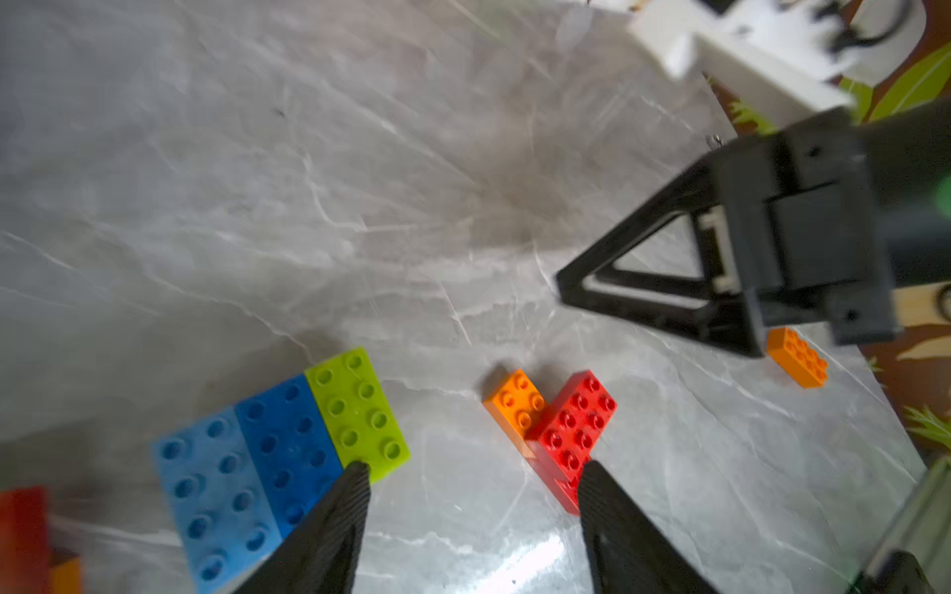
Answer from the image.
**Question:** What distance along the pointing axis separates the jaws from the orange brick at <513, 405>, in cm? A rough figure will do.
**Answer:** Looks like 11 centimeters.

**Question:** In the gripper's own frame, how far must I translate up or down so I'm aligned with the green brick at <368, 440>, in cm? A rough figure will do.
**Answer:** It's 5 centimeters down in the gripper's frame.

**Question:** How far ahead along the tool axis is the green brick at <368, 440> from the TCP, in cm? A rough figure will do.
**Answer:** The green brick at <368, 440> is 6 centimeters ahead.

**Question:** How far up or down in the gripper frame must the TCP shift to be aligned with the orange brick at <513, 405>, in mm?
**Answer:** Move the gripper 78 millimeters down.

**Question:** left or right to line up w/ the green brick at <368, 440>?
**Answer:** Looks like left.

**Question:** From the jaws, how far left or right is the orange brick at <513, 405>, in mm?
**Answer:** 27 millimeters to the right or so.

